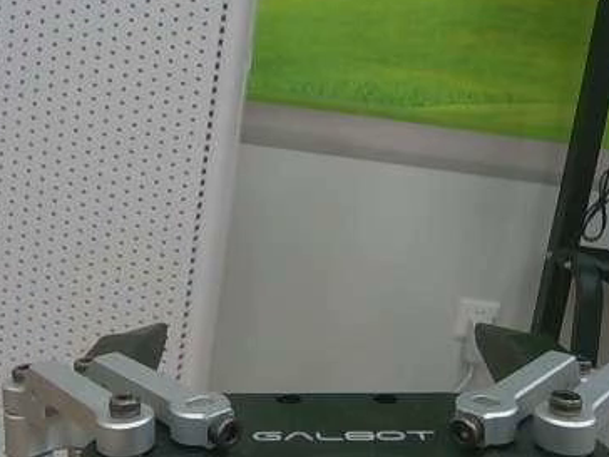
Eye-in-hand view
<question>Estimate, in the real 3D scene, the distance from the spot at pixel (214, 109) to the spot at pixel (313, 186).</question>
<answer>56.1 cm</answer>
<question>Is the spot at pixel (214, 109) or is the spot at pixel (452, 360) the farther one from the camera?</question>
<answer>The spot at pixel (452, 360)</answer>
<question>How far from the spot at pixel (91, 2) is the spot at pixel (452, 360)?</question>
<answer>101.6 cm</answer>
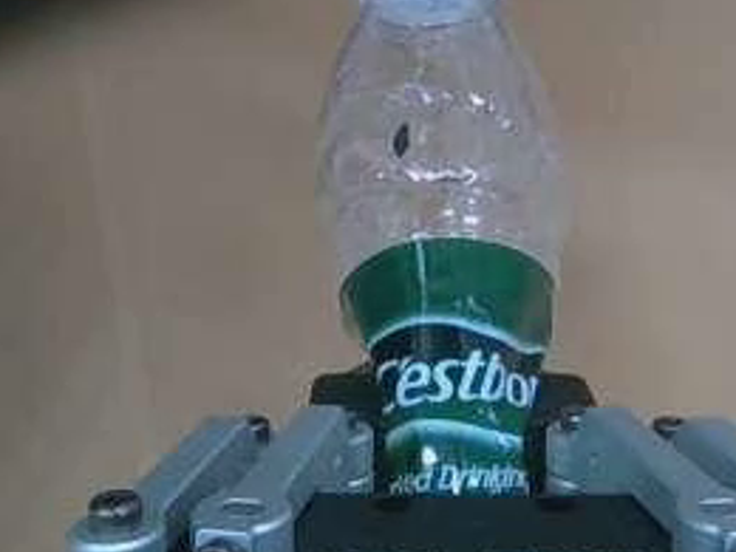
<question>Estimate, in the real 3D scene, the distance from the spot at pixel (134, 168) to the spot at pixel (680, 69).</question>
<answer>19.5 cm</answer>
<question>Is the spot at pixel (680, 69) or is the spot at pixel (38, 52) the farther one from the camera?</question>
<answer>The spot at pixel (38, 52)</answer>
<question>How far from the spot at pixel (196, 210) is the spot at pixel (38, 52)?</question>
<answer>11.7 cm</answer>
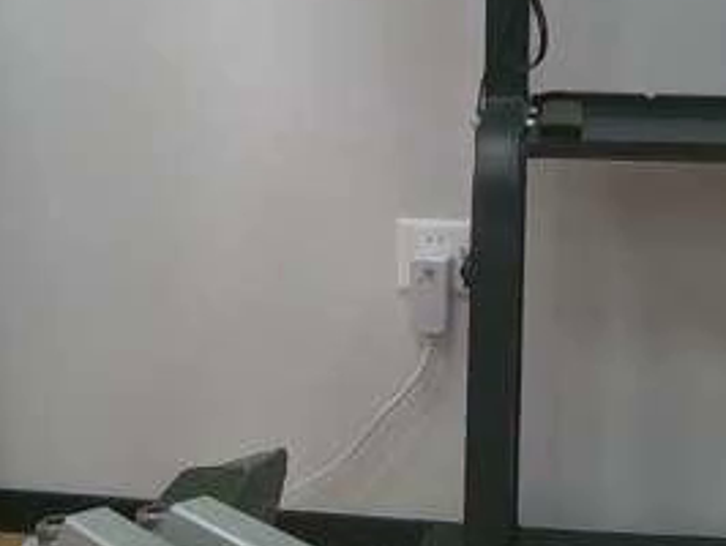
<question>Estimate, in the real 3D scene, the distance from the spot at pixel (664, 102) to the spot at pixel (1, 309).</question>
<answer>81.6 cm</answer>
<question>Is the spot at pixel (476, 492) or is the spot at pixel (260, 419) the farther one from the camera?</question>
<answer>The spot at pixel (260, 419)</answer>
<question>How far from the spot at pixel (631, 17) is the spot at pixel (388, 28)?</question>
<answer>25.4 cm</answer>
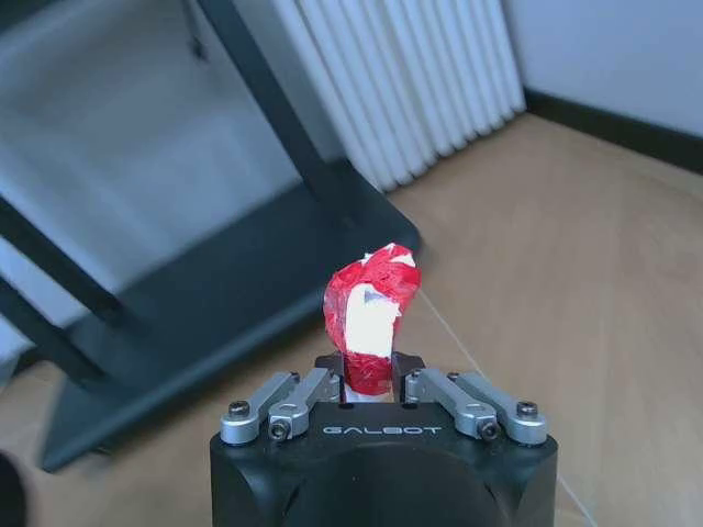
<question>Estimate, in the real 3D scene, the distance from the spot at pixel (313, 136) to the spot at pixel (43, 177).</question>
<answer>55.7 cm</answer>
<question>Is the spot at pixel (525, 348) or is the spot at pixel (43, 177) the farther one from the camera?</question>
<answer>The spot at pixel (43, 177)</answer>
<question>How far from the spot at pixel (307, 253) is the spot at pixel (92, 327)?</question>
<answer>50.7 cm</answer>
